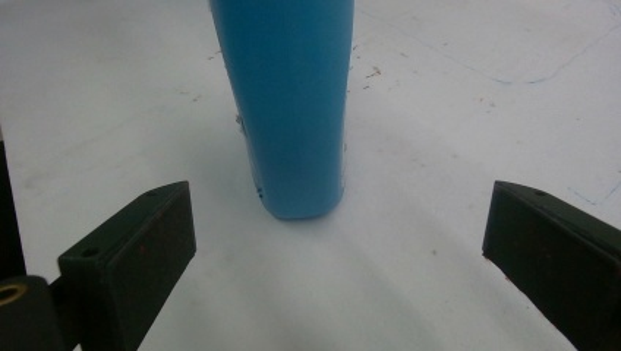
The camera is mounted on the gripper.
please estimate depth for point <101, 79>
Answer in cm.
around 33.6 cm
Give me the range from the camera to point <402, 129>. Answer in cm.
around 26.5 cm
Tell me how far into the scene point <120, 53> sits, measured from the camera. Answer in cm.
around 36.3 cm
